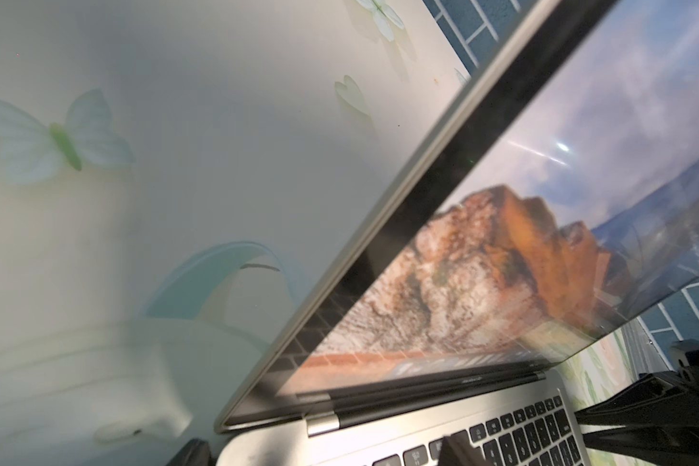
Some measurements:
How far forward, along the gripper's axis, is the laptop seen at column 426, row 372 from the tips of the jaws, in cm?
3.7

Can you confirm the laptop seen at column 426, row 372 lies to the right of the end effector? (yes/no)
Yes.

